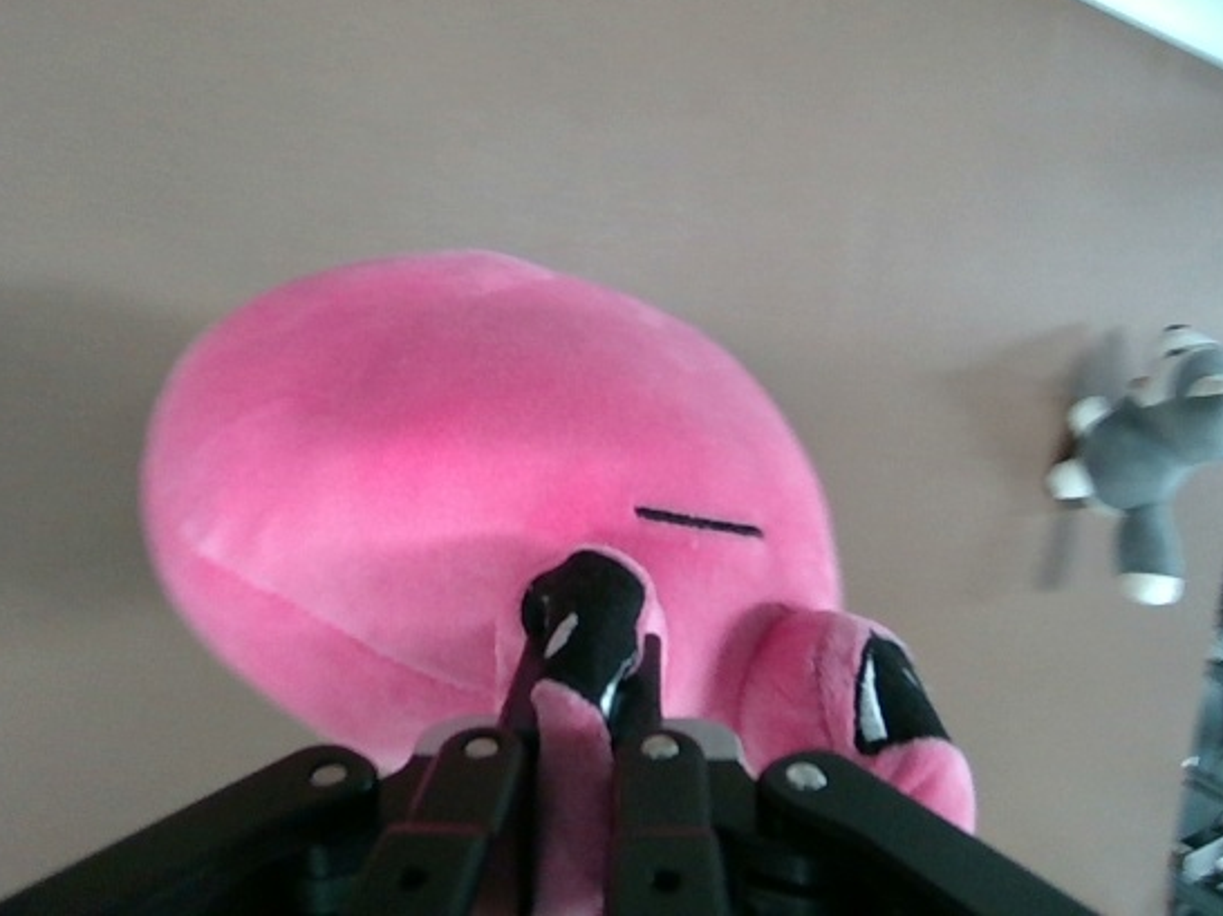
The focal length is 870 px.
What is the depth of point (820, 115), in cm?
67.5
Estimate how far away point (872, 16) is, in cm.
68.8
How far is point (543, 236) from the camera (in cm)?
57.1
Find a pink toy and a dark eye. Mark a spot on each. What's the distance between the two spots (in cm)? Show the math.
Pink toy: at (397, 435), depth ~ 18.7 cm
Dark eye: at (646, 511), depth ~ 17.7 cm
Gap across the image ~ 5.5 cm
Depth gap = 18.7 - 17.7 = 1.0 cm
Straight-line distance = sqrt(gap across the image**2 + depth gap**2) = sqrt(5.5**2 + 1.0**2) = 5.6 cm
